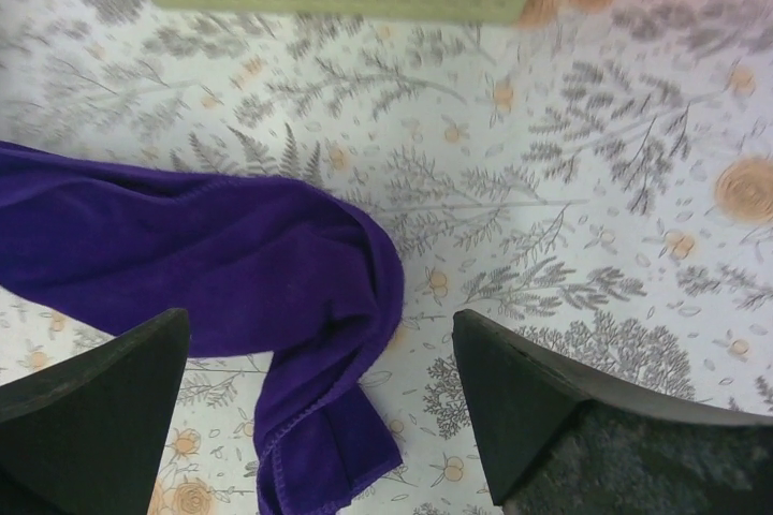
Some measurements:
From the camera, how far is the purple cloth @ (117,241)?
=> 33cm
Which way should the end effector shift to line up with the purple cloth, left or right?
=> left
